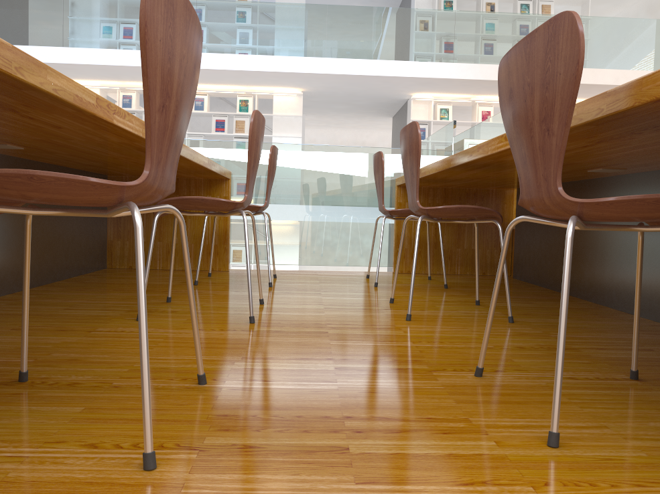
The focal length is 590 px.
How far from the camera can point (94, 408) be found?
41.5 inches

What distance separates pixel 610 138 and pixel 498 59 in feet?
25.2

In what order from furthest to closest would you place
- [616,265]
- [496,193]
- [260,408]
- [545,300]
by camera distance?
[496,193]
[545,300]
[616,265]
[260,408]

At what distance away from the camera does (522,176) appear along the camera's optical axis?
1.19 metres

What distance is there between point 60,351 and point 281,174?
7.89ft

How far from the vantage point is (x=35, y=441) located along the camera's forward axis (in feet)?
2.95

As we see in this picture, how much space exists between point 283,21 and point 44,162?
6348 mm

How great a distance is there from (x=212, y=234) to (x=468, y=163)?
1.89 metres

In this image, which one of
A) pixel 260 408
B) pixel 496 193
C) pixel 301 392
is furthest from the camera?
pixel 496 193

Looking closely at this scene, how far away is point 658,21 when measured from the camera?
8539 mm

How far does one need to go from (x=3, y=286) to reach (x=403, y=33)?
23.7 ft

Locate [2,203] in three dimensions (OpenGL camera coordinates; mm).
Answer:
(-542, 73, -985)

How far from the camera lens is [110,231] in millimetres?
3558

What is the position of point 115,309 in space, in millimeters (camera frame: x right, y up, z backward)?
(-759, -222, -2106)

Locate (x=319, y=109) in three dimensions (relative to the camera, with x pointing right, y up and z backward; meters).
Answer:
(-0.19, 2.57, -11.10)

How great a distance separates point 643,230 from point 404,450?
62 centimetres

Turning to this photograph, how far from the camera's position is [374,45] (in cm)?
841

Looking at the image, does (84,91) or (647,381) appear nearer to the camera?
(84,91)

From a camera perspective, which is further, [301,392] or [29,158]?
[29,158]

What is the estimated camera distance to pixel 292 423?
1007mm

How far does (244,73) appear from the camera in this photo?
27.6 ft

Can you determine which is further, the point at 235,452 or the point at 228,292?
the point at 228,292

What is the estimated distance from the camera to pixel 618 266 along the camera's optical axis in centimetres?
245
